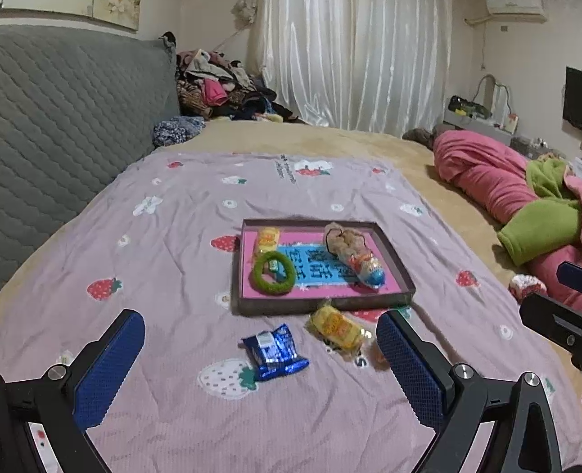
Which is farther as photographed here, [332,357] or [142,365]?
[332,357]

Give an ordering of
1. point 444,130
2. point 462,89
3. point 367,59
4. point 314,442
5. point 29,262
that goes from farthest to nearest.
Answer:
point 462,89 > point 367,59 > point 444,130 > point 29,262 > point 314,442

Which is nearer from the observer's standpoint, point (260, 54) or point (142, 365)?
point (142, 365)

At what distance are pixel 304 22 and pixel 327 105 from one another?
87.6 centimetres

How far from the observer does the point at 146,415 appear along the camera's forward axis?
24.1 centimetres

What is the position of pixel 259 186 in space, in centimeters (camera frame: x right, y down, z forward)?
(-9.0, -14.3, 77.8)

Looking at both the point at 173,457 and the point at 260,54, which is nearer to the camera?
the point at 173,457

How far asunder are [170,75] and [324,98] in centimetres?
155.7

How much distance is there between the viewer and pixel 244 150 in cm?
111.4

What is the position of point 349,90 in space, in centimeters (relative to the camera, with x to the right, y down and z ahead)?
(60.7, -143.7, 246.1)

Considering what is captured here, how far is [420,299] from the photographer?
1.517 ft

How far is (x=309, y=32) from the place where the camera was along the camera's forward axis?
208.8 cm

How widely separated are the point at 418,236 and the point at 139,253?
2.084 feet

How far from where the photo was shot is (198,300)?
421mm

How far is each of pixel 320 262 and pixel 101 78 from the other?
964mm

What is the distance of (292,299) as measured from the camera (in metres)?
0.415

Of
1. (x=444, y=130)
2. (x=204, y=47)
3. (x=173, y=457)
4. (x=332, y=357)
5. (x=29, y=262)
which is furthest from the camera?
(x=204, y=47)

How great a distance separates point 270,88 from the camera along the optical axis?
2.342 meters

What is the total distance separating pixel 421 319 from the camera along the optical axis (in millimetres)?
428

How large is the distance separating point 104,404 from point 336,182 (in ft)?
2.779

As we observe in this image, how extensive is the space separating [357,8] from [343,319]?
2901mm

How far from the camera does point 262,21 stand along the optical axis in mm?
2023

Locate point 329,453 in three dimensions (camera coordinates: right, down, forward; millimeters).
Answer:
(49, 236, 233)
